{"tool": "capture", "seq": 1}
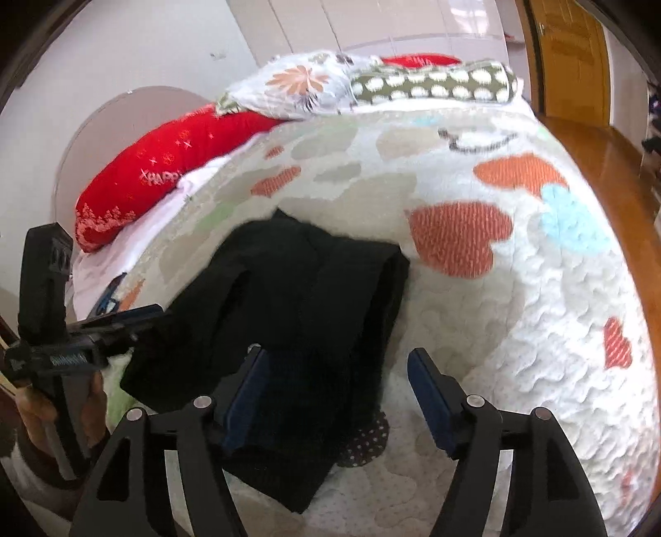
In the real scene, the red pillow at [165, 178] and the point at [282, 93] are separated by 459 mm, point to point.
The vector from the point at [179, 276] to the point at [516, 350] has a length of 375 mm.
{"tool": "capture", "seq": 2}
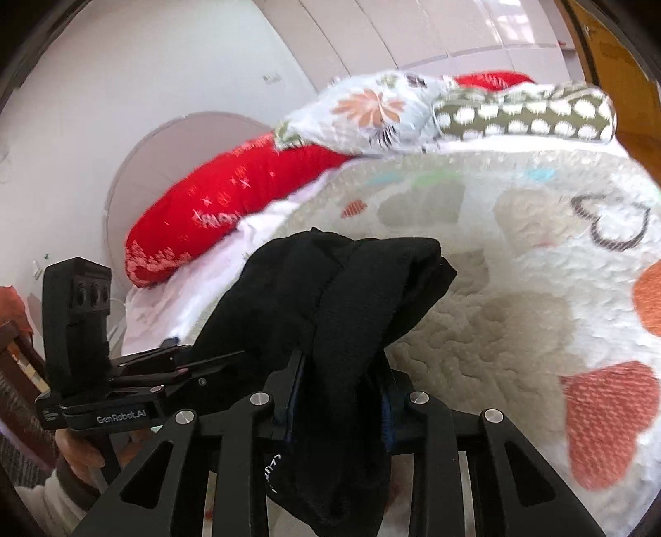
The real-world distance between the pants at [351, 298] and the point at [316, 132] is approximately 597 mm.
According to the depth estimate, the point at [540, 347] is 132 mm from the camera.
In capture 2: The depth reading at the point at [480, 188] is 284 mm.
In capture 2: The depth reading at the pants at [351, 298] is 107 mm.
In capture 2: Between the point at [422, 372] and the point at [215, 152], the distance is 1772 mm.
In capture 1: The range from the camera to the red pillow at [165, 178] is 645 mm.
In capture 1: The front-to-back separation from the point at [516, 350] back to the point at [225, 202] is 282 mm.
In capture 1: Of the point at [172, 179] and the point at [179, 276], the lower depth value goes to the point at [179, 276].
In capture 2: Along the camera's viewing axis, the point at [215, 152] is 1393 mm out.
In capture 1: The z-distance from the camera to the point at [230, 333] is 159 mm.
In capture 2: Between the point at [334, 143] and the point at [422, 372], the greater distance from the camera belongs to the point at [334, 143].
